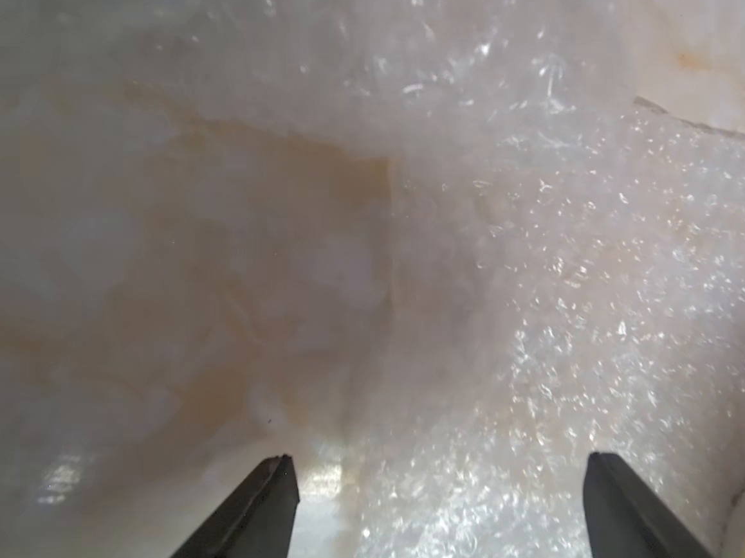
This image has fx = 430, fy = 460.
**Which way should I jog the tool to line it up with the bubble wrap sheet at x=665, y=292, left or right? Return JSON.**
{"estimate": "right"}

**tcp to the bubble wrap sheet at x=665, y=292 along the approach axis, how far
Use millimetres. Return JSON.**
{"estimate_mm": 66}

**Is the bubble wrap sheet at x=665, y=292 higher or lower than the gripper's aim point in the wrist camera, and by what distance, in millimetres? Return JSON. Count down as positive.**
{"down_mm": -5}

